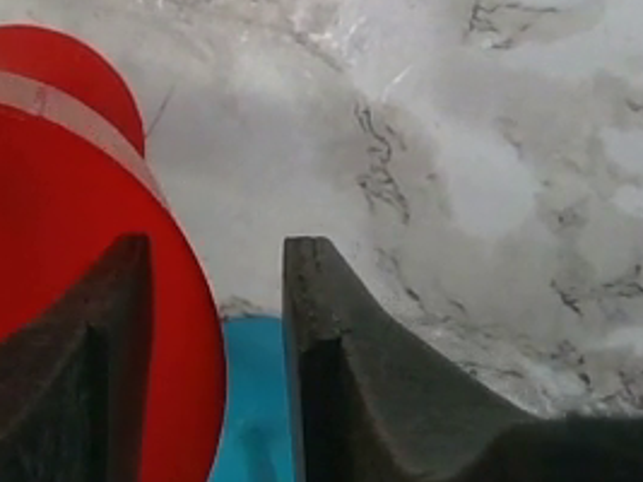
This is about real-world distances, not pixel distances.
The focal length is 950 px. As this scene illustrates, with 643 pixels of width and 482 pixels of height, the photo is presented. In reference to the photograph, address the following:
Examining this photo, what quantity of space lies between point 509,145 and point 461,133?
0.055 ft

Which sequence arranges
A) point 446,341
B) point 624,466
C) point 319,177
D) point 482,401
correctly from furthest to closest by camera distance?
1. point 446,341
2. point 319,177
3. point 482,401
4. point 624,466

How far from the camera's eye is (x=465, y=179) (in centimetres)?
30.8

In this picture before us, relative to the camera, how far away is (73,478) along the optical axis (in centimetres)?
8.5

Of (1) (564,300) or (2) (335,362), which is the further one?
(1) (564,300)

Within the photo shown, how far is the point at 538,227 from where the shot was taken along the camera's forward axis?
317 millimetres

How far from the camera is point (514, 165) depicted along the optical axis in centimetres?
30.9

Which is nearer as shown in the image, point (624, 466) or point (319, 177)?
point (624, 466)

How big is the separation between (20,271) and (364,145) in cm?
18.5

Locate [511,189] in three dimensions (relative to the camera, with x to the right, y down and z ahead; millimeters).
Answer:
(61, -17, 312)

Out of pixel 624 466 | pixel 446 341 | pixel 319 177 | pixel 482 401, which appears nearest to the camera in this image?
pixel 624 466

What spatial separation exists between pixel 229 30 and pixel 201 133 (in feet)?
0.107

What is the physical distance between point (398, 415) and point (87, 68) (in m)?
0.209

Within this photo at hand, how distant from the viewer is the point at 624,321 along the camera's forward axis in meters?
0.334

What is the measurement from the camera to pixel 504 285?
321mm

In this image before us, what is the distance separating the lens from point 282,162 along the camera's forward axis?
0.294 metres

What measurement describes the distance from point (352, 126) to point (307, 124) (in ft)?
0.048

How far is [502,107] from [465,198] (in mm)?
31

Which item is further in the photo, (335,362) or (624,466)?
(335,362)

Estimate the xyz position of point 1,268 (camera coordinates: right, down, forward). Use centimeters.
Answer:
(-4.2, 0.4, 12.3)

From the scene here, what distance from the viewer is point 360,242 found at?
0.307 meters

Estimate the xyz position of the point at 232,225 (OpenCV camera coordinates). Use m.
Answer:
(-0.028, -0.005, 0.297)

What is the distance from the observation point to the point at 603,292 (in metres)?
0.329
